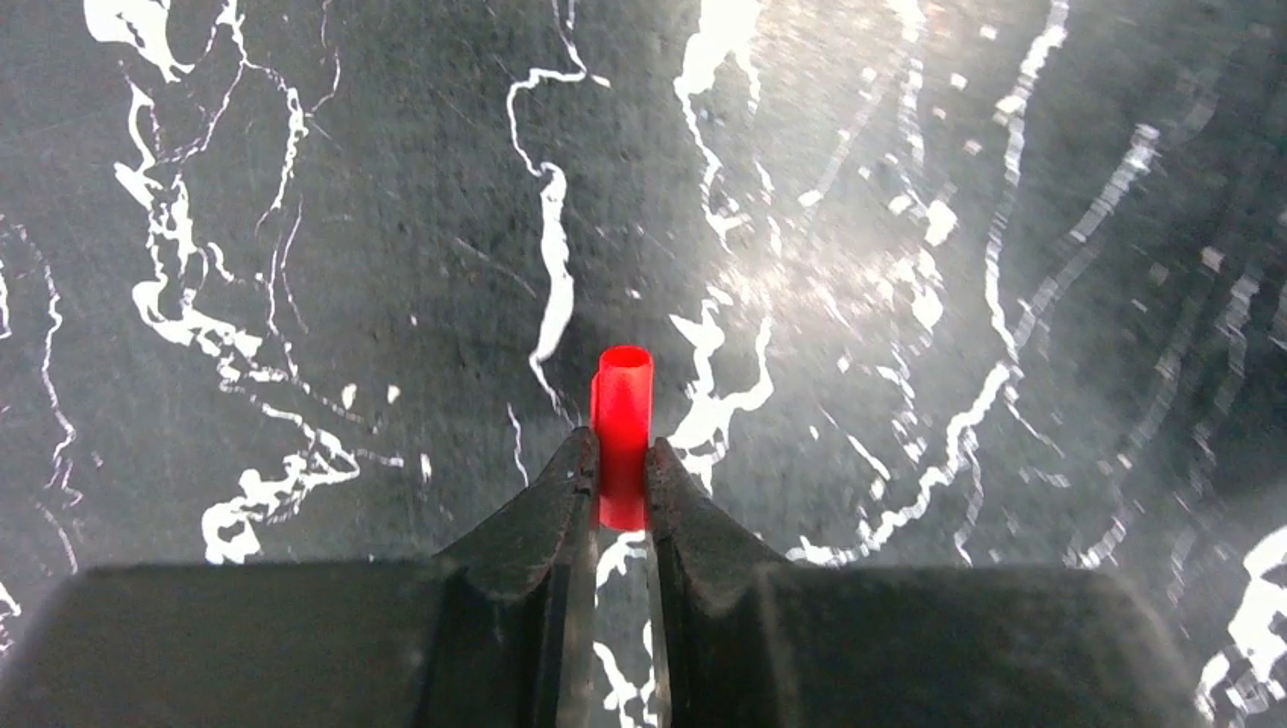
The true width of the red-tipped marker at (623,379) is 10mm.
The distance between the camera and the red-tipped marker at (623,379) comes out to 131mm.
